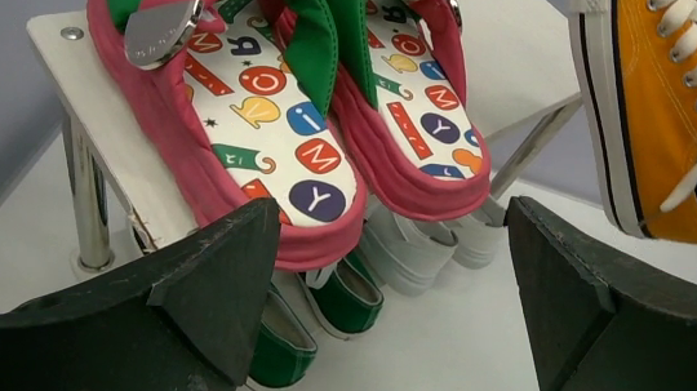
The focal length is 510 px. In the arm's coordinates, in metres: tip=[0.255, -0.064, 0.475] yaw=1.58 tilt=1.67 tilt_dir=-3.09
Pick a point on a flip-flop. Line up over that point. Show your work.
Flip-flop: pixel (232, 110)
Spot straight below the gripper: (325, 316)
Error right in the picture ~ -0.060 m
Error up in the picture ~ 0.100 m
Picture right, in the arm's axes = (cos(yaw), sin(yaw)) = (cos(1.58), sin(1.58)) = (-0.009, 1.000)
Picture up, in the arm's axes = (-sin(yaw), cos(yaw)) = (-1.000, -0.009)
Move = error right * picture right + error up * picture up = -0.060 * (-0.009, 1.000) + 0.100 * (-1.000, -0.009) = (-0.099, -0.061) m
Goal = tip + move = (0.255, -0.064) + (-0.099, -0.061) = (0.156, -0.125) m
Distance to move = sqrt((-0.099)**2 + (-0.061)**2) = 0.116 m
Lined up to begin with (within 0.02 m)? 0.116 >= 0.02, so no
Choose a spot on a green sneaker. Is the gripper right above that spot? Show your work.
Green sneaker: pixel (347, 303)
Spot straight below the gripper: (325, 316)
Error right in the picture ~ 0.076 m
Error up in the picture ~ 0.151 m
Picture right, in the arm's axes = (cos(yaw), sin(yaw)) = (cos(1.58), sin(1.58)) = (-0.009, 1.000)
Picture up, in the arm's axes = (-sin(yaw), cos(yaw)) = (-1.000, -0.009)
Move = error right * picture right + error up * picture up = 0.076 * (-0.009, 1.000) + 0.151 * (-1.000, -0.009) = (-0.152, 0.075) m
Goal = tip + move = (0.255, -0.064) + (-0.152, 0.075) = (0.103, 0.011) m
Distance to move = sqrt((-0.152)**2 + 0.075**2) = 0.169 m
Lined up (within 0.02 m)? 0.169 >= 0.02, so no
